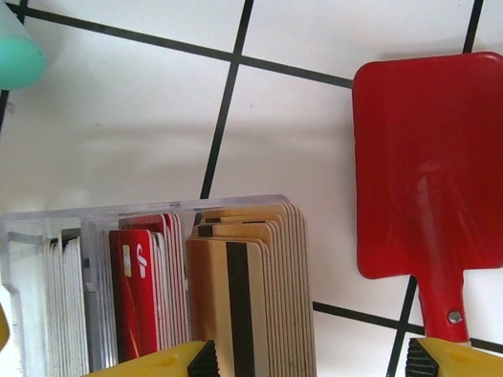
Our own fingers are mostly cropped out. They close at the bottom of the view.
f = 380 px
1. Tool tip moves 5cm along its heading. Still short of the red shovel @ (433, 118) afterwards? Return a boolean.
True
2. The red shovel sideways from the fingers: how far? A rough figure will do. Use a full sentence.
Centering the tool tip on the red shovel calls for a sideways translation of 5cm right.
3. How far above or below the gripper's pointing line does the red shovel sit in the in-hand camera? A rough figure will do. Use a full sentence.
Aligning the fingers with the red shovel, as seen in the wrist camera, takes a vertical move of 4cm up.
